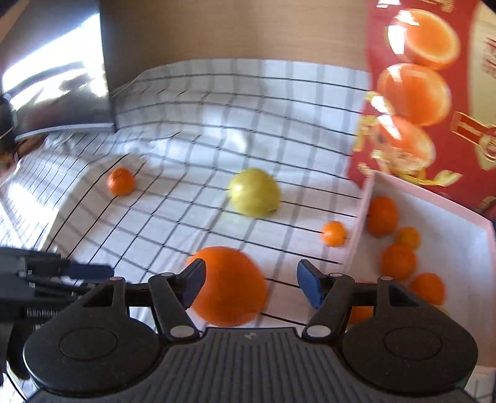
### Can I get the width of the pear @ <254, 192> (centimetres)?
6.3 cm

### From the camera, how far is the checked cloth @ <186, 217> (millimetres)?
303 mm

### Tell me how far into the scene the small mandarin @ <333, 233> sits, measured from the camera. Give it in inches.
9.6 in

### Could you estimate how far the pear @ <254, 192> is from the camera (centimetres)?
25.4 cm

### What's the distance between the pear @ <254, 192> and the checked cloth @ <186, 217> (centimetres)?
10.7 cm

